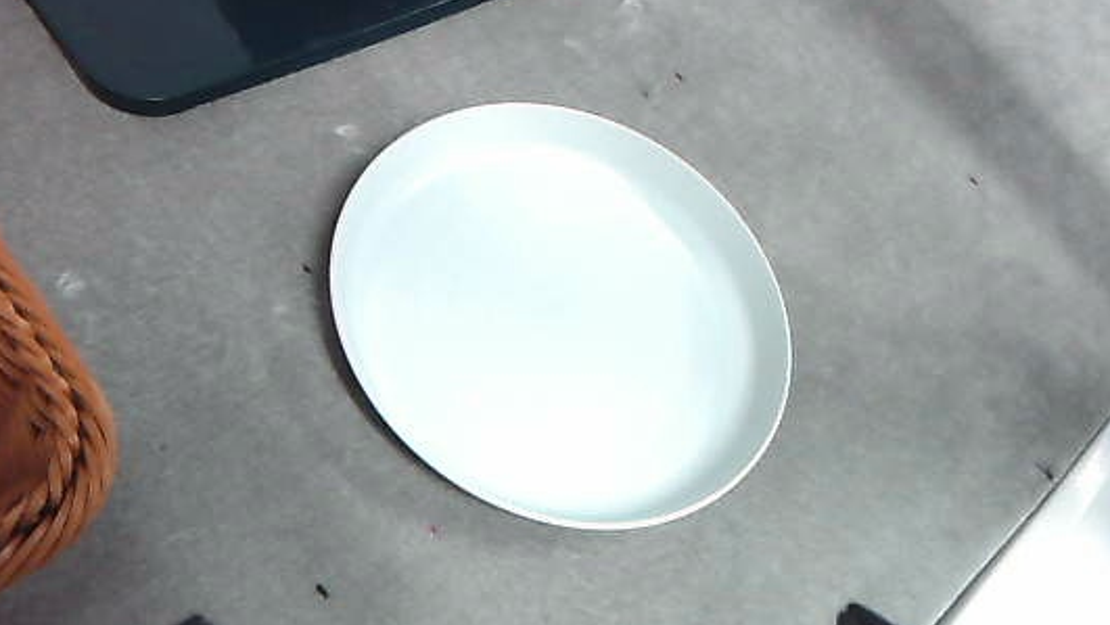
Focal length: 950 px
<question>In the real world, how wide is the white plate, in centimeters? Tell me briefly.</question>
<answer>roughly 18.6 cm</answer>
